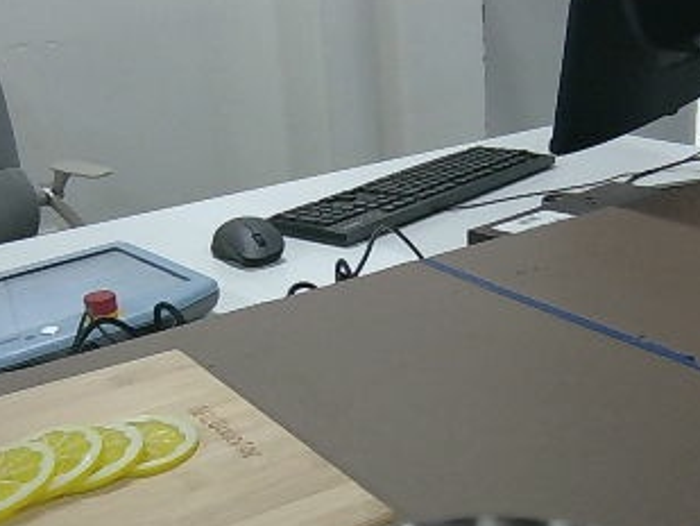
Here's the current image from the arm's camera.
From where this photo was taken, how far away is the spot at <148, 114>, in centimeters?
269.5 cm
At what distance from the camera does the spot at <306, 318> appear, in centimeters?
71.2 cm
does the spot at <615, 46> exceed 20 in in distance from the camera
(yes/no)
Yes
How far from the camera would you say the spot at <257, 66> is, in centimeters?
283.7 cm
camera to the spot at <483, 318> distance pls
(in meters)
0.689 m
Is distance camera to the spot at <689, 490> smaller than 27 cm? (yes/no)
No
